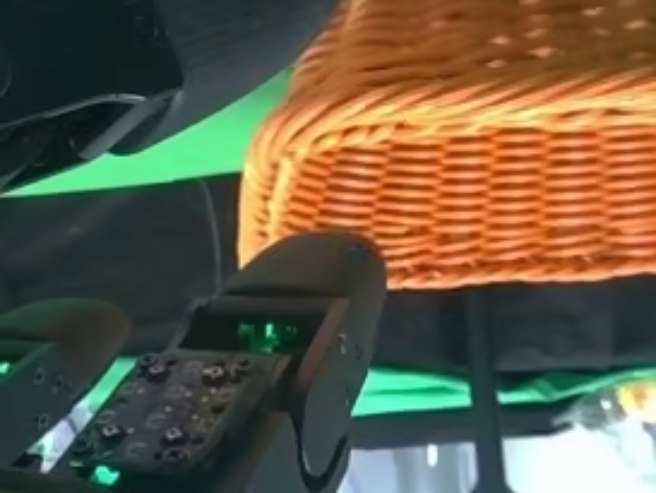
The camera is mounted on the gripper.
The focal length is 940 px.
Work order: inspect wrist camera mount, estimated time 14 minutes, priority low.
Please report the distance between the lens and the basket at pixel (585, 82). Answer in mm.
Answer: 226 millimetres or so.
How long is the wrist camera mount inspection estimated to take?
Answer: The inspection is estimated to take 14 minutes.
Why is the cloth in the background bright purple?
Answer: The cloth in the background is actually green, not purple.
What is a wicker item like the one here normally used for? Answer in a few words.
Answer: Storing or carrying things
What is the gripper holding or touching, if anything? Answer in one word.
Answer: Basket
what depth is the spot at (376, 417) at
Answer in mm.
Answer: It's 1124 millimetres away.
Which is farther away in this picture, the spot at (515, 467) or the spot at (433, 87)?
Answer: I think the spot at (515, 467).
